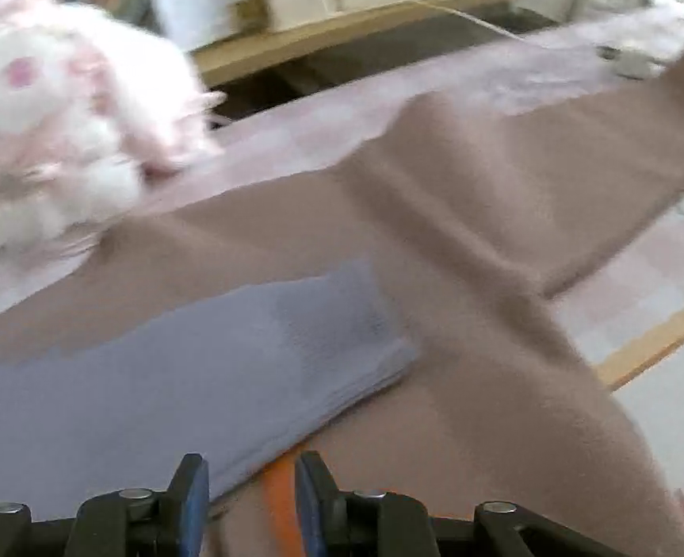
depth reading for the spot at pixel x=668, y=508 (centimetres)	15.1
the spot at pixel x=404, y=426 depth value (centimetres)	21.0
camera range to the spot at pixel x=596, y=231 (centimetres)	28.2
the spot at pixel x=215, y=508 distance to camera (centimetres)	19.7
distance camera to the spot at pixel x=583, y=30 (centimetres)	46.5
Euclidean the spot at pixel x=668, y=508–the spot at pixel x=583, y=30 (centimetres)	44.2
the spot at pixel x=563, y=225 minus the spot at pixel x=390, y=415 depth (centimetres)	7.2
